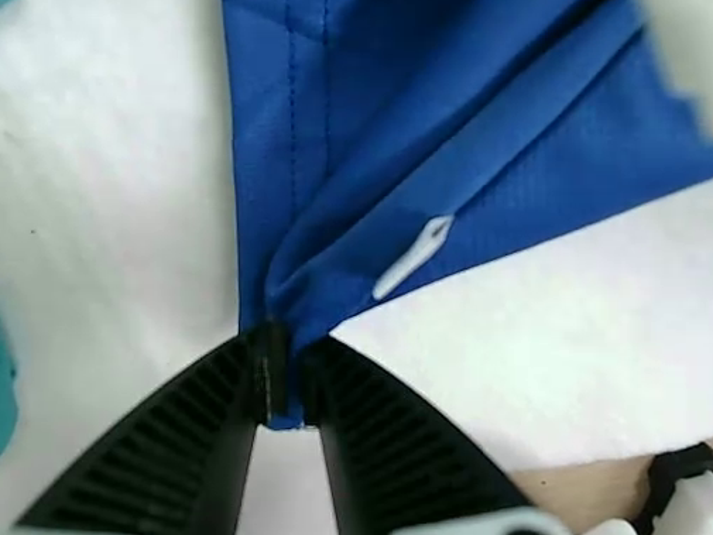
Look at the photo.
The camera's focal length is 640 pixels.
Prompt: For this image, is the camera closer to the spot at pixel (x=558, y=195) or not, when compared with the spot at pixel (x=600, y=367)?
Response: yes

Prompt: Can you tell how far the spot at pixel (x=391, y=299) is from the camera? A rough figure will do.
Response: 0.16 meters

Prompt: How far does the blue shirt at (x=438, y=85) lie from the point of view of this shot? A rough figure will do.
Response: 0.13 meters

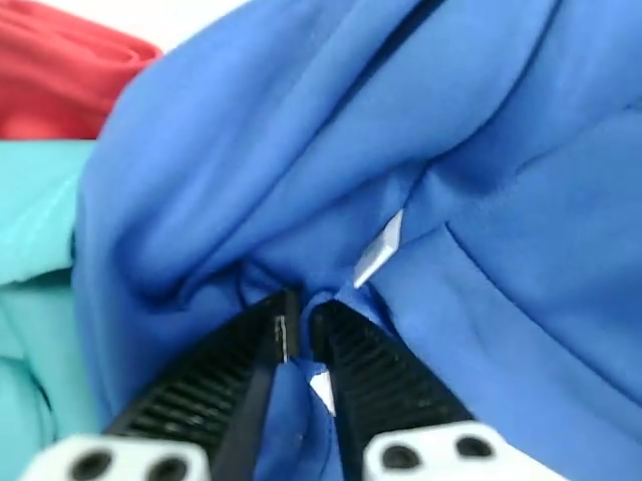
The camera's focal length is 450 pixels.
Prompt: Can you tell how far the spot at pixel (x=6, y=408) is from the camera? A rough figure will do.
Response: 0.12 meters

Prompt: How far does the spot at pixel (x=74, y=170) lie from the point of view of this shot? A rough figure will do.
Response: 0.11 meters

